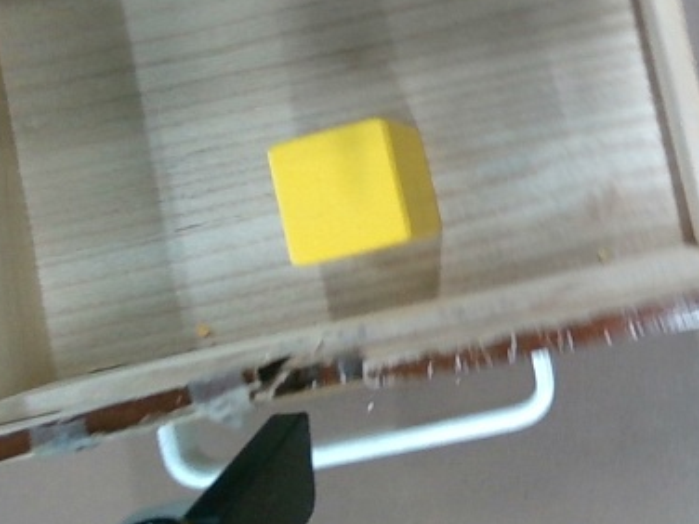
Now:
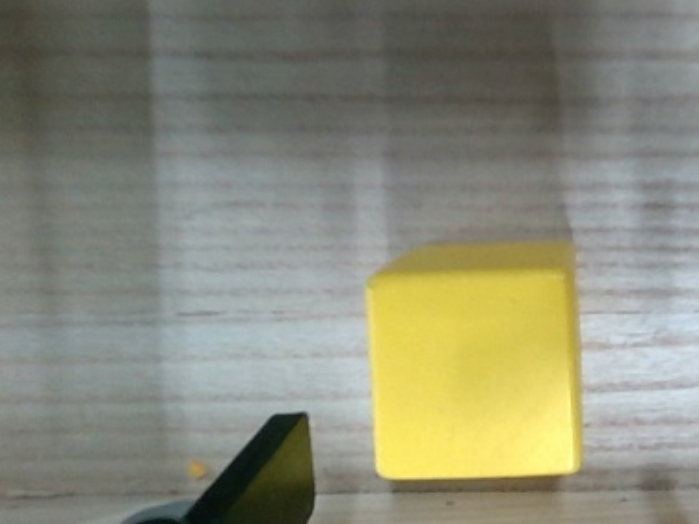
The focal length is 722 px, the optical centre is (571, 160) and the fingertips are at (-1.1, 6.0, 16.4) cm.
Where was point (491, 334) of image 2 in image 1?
[344, 164]
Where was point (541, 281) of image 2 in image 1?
[368, 127]
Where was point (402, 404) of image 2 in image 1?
[298, 216]
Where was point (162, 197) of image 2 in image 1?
[155, 157]
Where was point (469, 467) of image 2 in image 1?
[343, 247]
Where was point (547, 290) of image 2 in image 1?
[373, 131]
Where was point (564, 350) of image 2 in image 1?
[387, 164]
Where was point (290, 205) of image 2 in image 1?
[236, 144]
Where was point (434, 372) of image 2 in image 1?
[313, 192]
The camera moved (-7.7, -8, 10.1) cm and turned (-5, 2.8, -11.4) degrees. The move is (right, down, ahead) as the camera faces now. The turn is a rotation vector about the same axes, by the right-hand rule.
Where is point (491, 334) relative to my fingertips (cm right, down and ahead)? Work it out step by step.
In image 1: (344, 164)
Lens distortion: small
Corrected for the turn = (344, 164) rotated by (5, -2.8, 11.4) degrees = (313, 51)
Shift in y = 51 - 334 = -283 px
Pixels from centre = 51 - 160 = -109 px
Depth = (focal length * move down - pixels from centre * move ahead) / shift = (722 * (-8) - (-109) * 10.1) / (-283) = (-5776 - (-1100.9)) / (-283) = -4675.1 / (-283) = 16.5 cm
Right of the camera = (x - centre x) * depth / focal length = (491 - 571) * 16.5 / 722 = -1.8 cm
Down from the camera = (y - centre y) * depth / focal length = (334 - 160) * 16.5 / 722 = 4.0 cm
From the fingertips = (right, down, depth) - fingertips = (-1.8, 4.0, 16.5) - (-1.1, 6.0, 16.4) = (-0.7, -2.0, 0.1) cm
Between the fingers? no
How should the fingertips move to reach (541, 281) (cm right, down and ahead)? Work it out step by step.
In image 1: (368, 127)
Lens distortion: small
Corrected for the turn = (368, 127) rotated by (5, -2.8, 11.4) degrees = (344, 19)
Shift in y = 19 - 281 = -262 px
Pixels from centre = 19 - 160 = -141 px
Depth = (focal length * move down - pixels from centre * move ahead) / shift = (722 * (-8) - (-141) * 10.1) / (-262) = (-5776 - (-1424.1)) / (-262) = -4351.9 / (-262) = 16.6 cm
Right of the camera = (x - centre x) * depth / focal length = (541 - 571) * 16.6 / 722 = -0.7 cm
Down from the camera = (y - centre y) * depth / focal length = (281 - 160) * 16.6 / 722 = 2.8 cm
From the fingertips = (right, down, depth) - fingertips = (-0.7, 2.8, 16.6) - (-1.1, 6.0, 16.4) = (0.4, -3.2, 0.2) cm
Between the fingers? no
